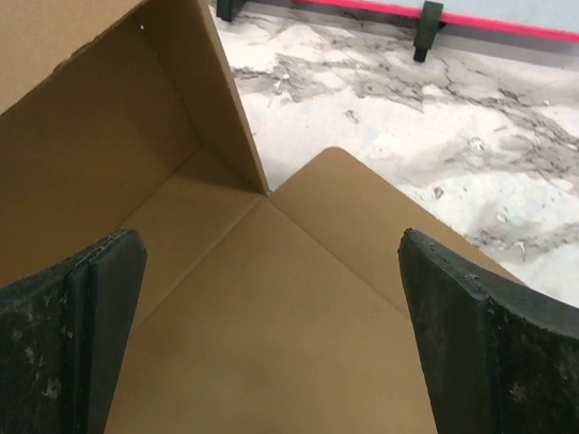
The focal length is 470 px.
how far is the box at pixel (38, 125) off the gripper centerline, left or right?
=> left by 11.0 centimetres
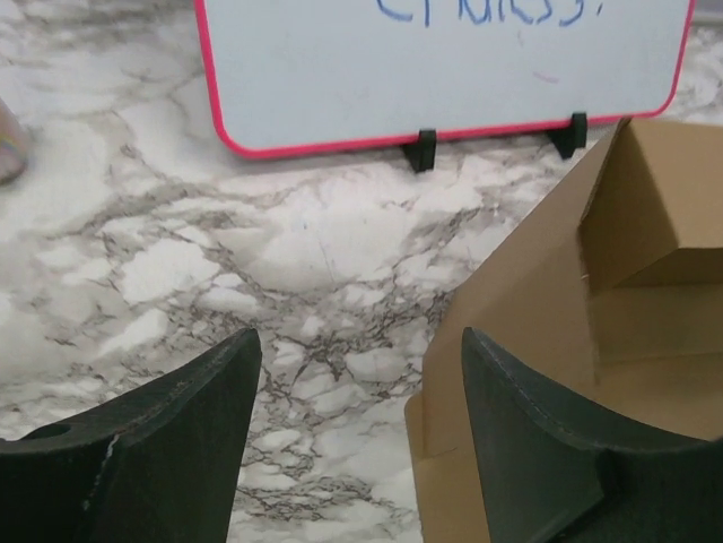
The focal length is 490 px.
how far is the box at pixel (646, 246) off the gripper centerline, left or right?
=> right by 11.1 centimetres
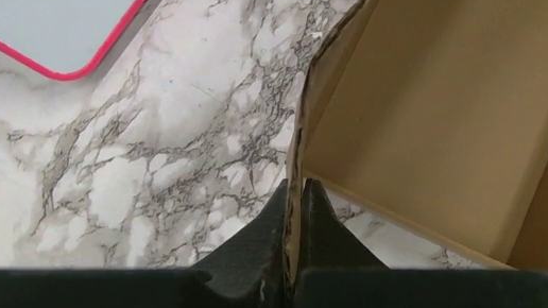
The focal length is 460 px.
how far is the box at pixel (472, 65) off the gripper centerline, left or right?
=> right by 12.8 centimetres
